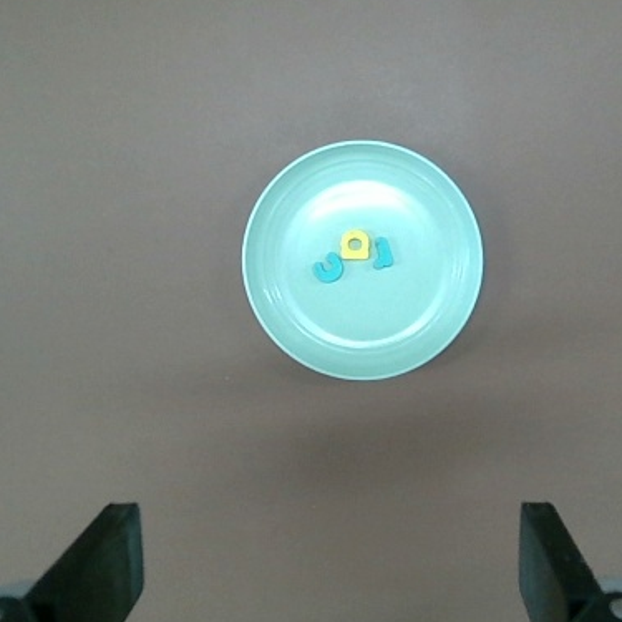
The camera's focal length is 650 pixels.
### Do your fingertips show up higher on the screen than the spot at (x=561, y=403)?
No

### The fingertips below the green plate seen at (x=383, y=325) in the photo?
Yes

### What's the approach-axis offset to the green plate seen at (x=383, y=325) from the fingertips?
385 mm

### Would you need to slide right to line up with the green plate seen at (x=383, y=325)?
Yes

